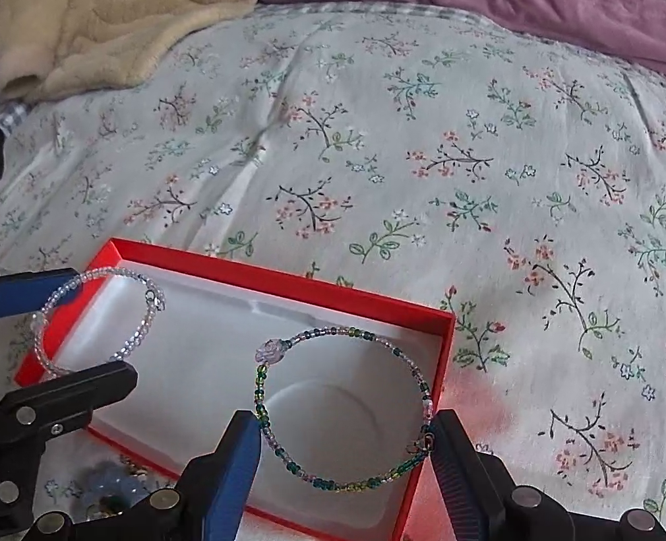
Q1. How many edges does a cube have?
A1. Twelve edges.

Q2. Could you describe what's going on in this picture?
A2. Black and blue gripper jaws reach in over a shallow red box with a pale interior, where beaded bracelets can be seen. The box rests on a white fabric printed with small flowering branches. A beige fuzzy cloth and some purple fabric lie toward the back.

Q3. camera to pixel (198, 64) distance pls
Use metres. Leave out the unit.
A3. 0.387

Q4. How far from the camera would you say pixel (436, 253) is in metres? Leave out the unit.
A4. 0.230

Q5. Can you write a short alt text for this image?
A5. Beaded bracelets and a red-edged box on floral fabric, with dark gripper jaws in the foreground.

Q6. Looking from the camera, how much further away is pixel (182, 244) than the point at pixel (109, 482) in metres? Leave out the unit.
A6. 0.092

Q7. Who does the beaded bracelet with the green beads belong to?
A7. Can't tell from the photo.

